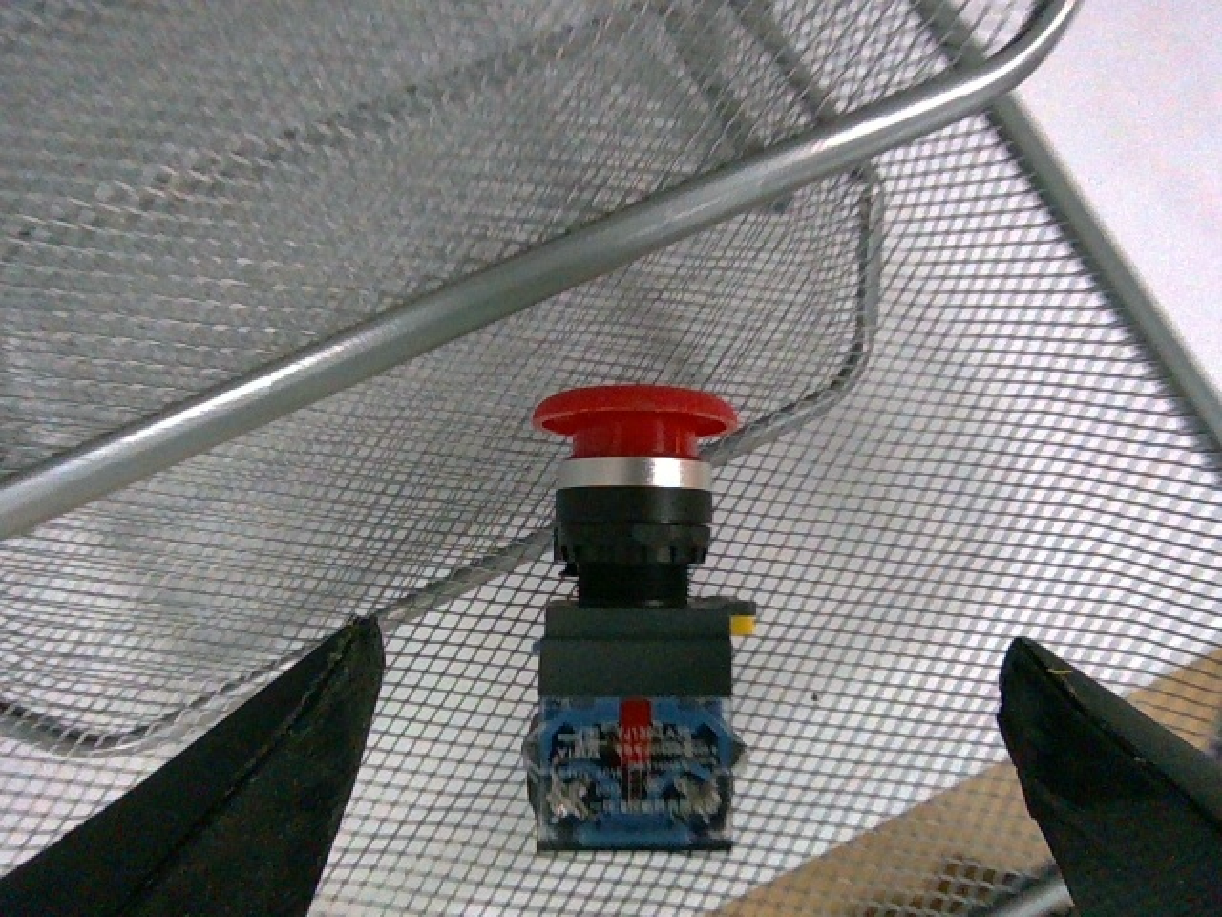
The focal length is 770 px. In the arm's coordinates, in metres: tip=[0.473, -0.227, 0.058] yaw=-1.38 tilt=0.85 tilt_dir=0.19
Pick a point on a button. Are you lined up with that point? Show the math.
Button: pixel (629, 648)
Where the gripper would land if lowered straight down: (662, 646)
Gap right in the image ≈ -0.005 m
Gap up in the image ≈ 0.000 m
Image right, in the arm's axes = (cos(yaw), sin(yaw)) = (cos(-1.38), sin(-1.38)) = (0.190, -0.982)
Image up, in the arm's axes = (-sin(yaw), cos(yaw)) = (0.982, 0.190)
Move = gap right × image right + gap up × image up = -0.005 × (0.190, -0.982) + 0.000 × (0.982, 0.190) = (-0.001, 0.005) m
Target = tip + move = (0.473, -0.227) + (-0.001, 0.005) = (0.472, -0.222) m
Length of the move = √((-0.001)² + 0.005²) = 0.005 m
Lined up (within 0.02 m)? 0.005 < 0.02, so yes
